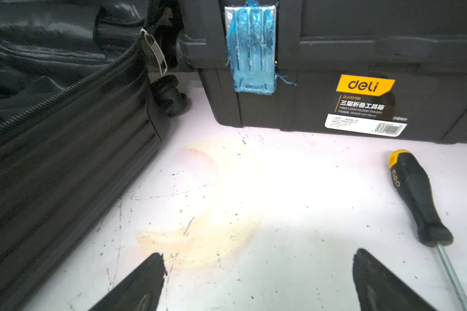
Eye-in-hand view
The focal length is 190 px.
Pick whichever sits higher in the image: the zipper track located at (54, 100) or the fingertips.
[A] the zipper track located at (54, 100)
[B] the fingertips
[A]
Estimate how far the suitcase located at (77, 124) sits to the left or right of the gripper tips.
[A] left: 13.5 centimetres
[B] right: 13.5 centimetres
[A]
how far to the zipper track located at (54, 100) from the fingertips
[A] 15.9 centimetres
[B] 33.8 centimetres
[A]
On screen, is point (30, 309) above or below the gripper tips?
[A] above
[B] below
[B]
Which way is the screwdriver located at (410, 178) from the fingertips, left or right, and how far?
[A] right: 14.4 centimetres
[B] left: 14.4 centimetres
[A]
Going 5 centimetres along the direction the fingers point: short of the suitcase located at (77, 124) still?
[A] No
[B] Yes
[B]
